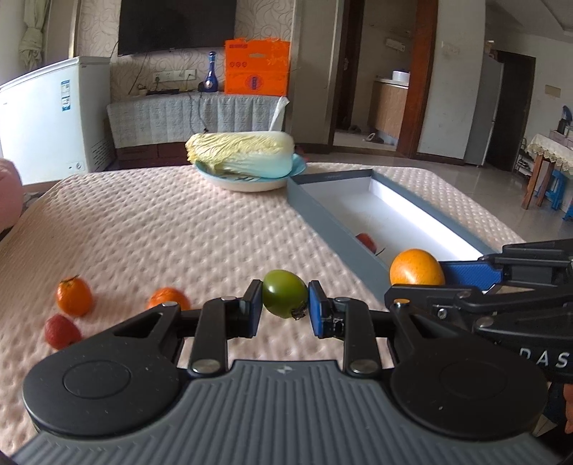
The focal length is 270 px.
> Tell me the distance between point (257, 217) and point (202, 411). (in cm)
33.7
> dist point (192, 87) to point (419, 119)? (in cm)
215.8
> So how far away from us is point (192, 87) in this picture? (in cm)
182.0
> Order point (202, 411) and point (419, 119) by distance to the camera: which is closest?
point (202, 411)
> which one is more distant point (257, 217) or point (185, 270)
point (257, 217)
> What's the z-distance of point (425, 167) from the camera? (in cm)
245.4
